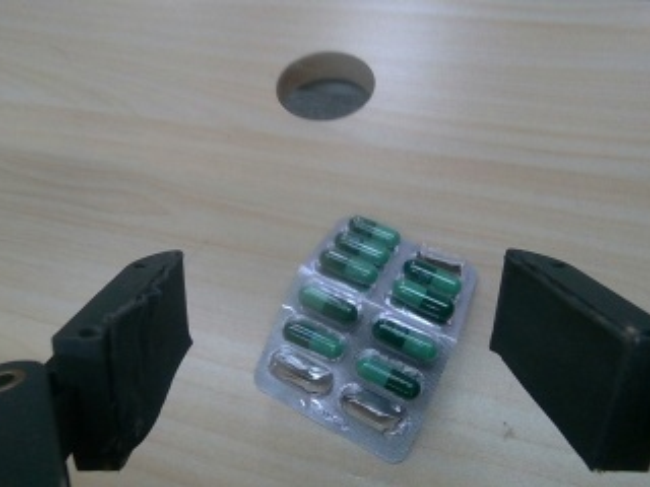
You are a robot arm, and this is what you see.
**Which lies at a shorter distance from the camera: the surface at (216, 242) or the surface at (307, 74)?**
surface at (216, 242)

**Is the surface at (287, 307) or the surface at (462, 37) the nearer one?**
surface at (287, 307)

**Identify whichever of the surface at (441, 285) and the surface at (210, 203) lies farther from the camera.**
surface at (210, 203)

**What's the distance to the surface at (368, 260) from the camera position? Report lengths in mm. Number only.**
160

